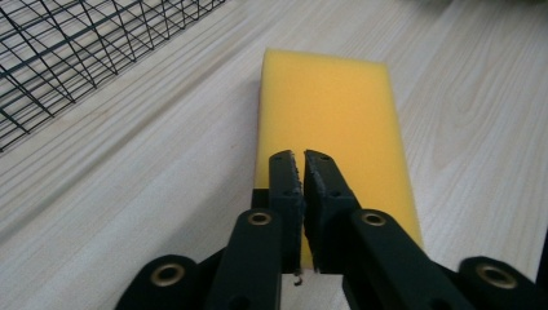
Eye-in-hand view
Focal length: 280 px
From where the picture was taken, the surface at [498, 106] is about 19.9cm away.
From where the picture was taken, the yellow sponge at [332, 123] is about 12.8cm away.
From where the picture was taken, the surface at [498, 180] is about 17.3cm away.
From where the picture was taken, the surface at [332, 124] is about 12.8cm away.
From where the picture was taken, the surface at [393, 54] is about 20.5cm away.
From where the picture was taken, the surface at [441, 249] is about 14.9cm away.
